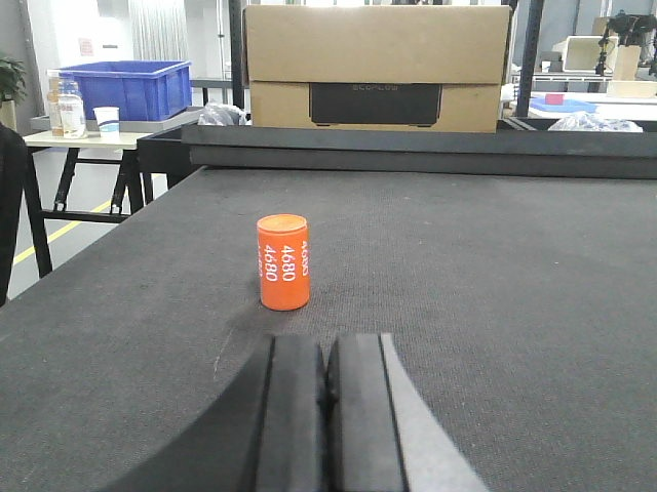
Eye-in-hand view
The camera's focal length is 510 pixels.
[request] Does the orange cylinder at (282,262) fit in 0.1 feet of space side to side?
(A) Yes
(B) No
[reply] B
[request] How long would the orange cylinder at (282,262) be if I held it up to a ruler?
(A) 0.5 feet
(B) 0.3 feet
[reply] B
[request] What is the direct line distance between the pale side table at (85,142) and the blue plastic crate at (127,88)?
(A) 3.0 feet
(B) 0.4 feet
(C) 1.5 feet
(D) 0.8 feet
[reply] D
